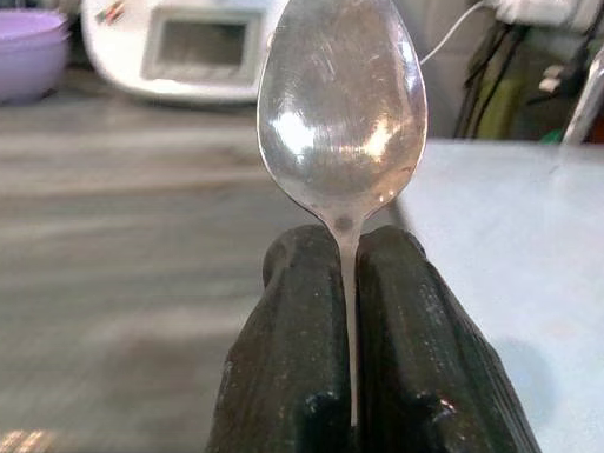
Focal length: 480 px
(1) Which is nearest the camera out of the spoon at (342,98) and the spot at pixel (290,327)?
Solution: The spot at pixel (290,327)
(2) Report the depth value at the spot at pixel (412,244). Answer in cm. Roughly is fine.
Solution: 9cm
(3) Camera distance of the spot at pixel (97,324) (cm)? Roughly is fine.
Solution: 21cm
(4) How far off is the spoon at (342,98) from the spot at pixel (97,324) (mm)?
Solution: 158mm
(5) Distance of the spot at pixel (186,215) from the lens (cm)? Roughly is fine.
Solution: 30cm
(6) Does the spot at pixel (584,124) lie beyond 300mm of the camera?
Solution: Yes
